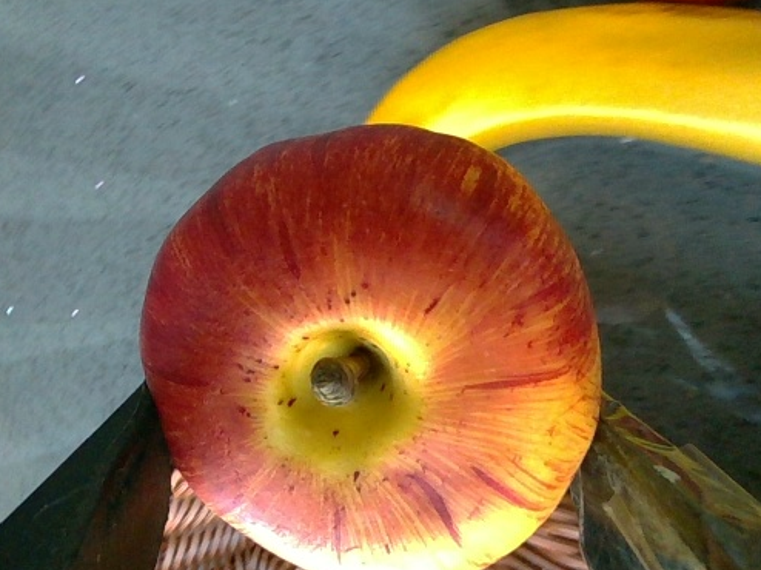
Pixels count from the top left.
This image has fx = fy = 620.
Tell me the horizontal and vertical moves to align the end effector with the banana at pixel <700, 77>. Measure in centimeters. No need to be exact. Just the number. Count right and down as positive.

10, -3

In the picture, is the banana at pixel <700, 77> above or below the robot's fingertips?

above

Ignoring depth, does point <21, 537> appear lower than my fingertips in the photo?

yes

